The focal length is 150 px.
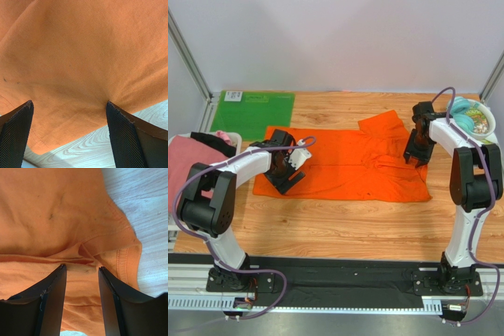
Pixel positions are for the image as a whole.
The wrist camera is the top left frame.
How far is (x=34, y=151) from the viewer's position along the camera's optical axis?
21.1 cm

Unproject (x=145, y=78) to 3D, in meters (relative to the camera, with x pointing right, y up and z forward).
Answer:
(0.049, 0.004, 0.127)

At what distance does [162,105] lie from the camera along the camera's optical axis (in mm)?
149

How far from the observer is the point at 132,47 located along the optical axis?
11.4cm

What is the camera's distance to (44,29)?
107 mm

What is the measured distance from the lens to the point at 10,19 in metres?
0.109

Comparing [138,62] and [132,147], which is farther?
[138,62]

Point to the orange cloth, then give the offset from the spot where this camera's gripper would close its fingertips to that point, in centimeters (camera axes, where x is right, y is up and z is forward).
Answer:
[69,63], offset (0.3, 3.7, -2.6)

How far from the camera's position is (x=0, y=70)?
0.128 m

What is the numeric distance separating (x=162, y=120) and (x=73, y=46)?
4.64 inches

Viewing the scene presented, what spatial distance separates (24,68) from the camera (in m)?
0.127

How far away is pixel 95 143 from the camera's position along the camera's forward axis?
198 mm

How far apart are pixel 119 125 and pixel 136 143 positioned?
0.026m

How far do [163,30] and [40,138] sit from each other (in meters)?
0.171

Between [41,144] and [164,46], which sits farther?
[41,144]

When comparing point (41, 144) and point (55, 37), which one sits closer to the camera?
point (55, 37)

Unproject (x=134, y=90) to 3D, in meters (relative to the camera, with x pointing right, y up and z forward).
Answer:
(0.043, -0.005, 0.134)

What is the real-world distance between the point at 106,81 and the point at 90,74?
0.052ft
